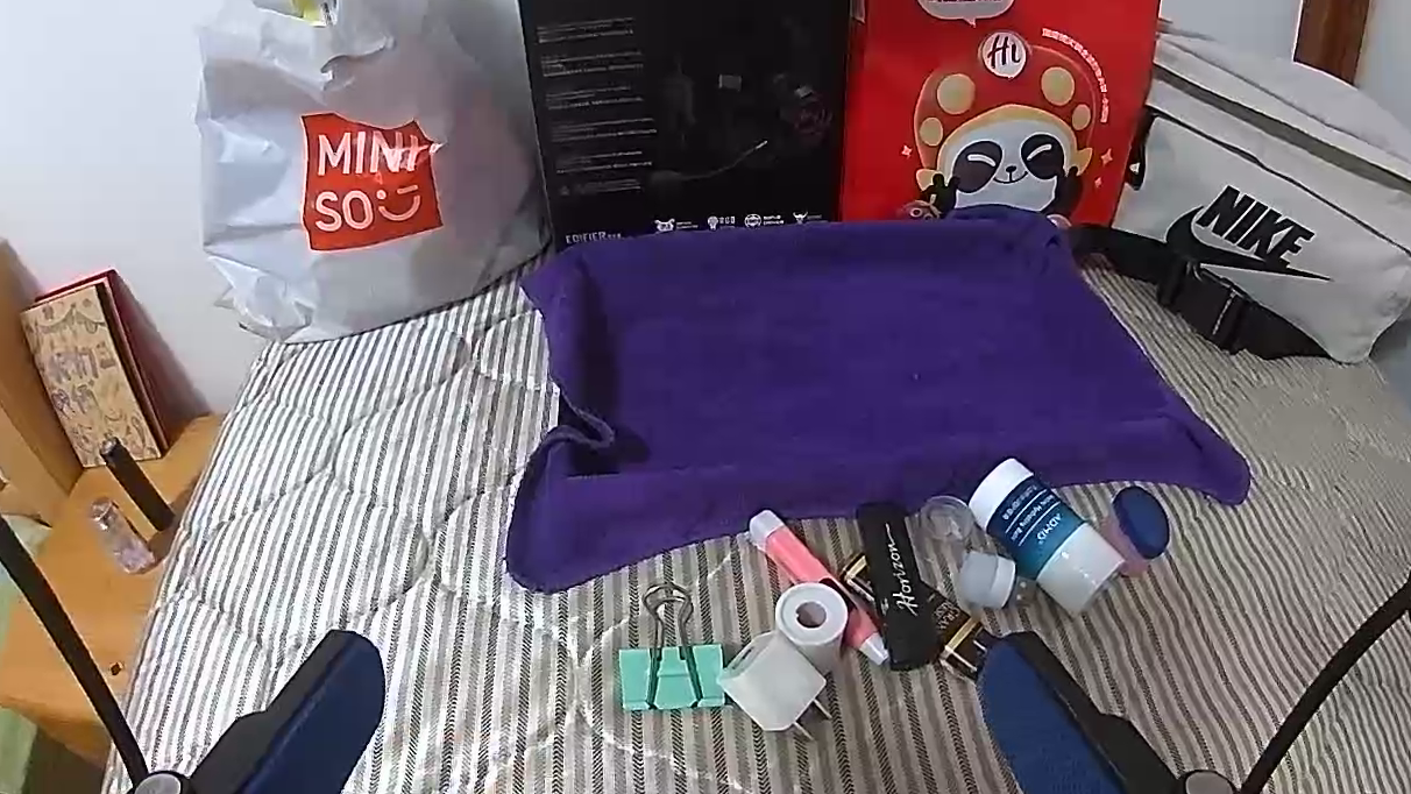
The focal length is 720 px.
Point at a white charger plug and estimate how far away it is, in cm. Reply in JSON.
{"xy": [775, 681], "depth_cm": 24.9}
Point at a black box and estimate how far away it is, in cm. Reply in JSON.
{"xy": [686, 78], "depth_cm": 41.9}
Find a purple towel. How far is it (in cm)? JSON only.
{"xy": [849, 357], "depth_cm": 40.7}
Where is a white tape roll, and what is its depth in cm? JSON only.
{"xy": [814, 614], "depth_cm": 27.4}
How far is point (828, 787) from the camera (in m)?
0.243
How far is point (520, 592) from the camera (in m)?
0.315
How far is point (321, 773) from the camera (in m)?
0.083
